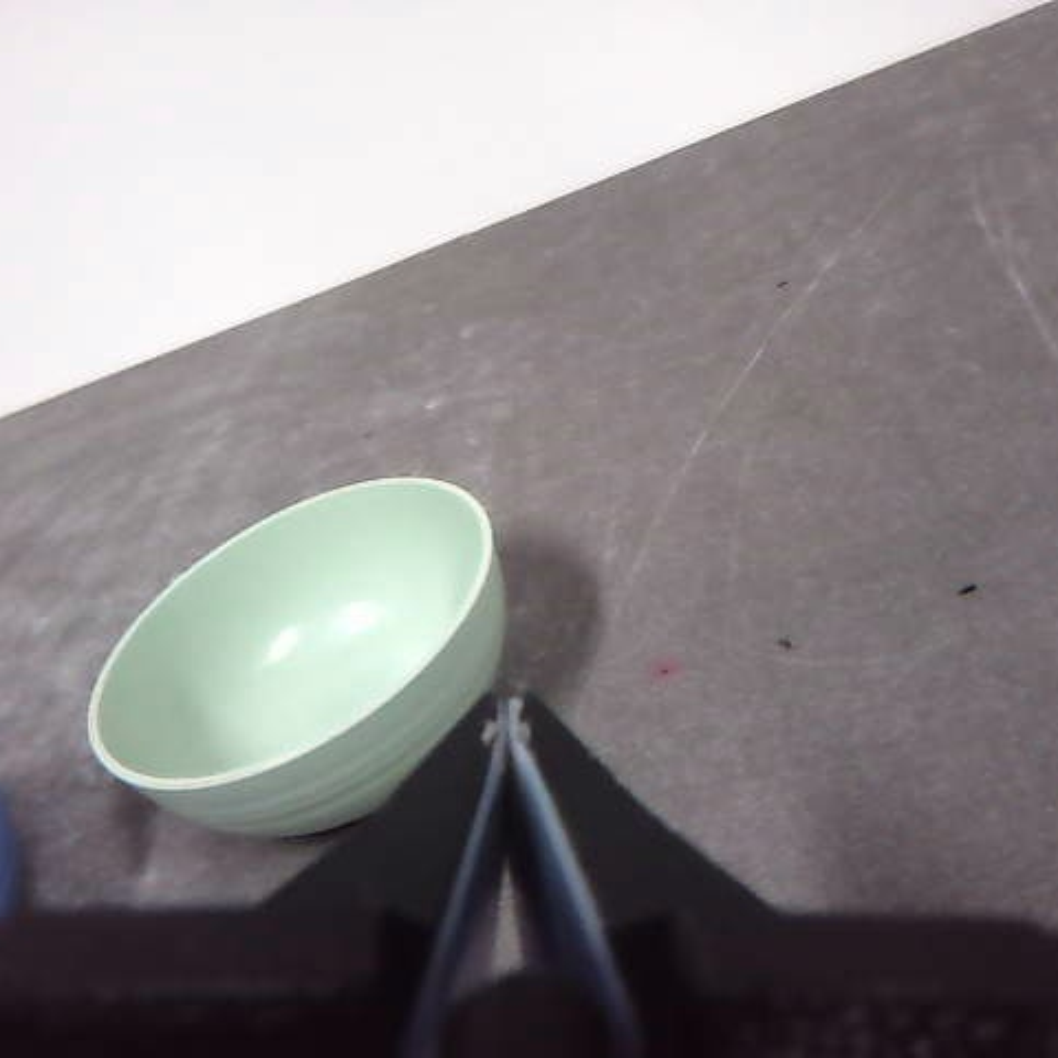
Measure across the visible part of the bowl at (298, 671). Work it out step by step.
Physical span ≈ 12.9 cm
Edge pixels: (163, 805), (471, 497)
Span in the image = √((471 - 163)² + (805 - 497)²) = 436 px
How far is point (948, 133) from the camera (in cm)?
55.8
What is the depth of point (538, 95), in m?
0.70
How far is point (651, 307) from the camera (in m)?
0.53
